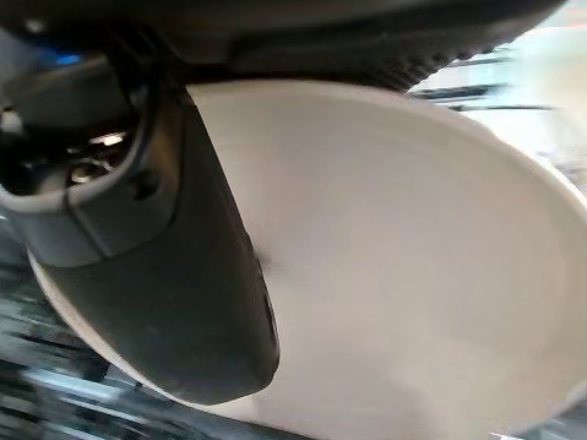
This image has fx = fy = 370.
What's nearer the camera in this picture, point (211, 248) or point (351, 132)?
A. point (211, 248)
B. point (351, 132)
A. point (211, 248)
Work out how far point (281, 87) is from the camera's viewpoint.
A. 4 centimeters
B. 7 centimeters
B. 7 centimeters
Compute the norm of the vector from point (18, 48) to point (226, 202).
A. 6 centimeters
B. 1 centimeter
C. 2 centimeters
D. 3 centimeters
D. 3 centimeters
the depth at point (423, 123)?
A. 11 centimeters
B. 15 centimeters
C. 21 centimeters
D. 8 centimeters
D. 8 centimeters
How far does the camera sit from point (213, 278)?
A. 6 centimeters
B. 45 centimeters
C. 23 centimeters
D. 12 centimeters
A. 6 centimeters
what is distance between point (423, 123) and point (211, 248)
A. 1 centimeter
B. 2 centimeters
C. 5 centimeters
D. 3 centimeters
C. 5 centimeters
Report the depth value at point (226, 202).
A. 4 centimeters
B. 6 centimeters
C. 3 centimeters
B. 6 centimeters
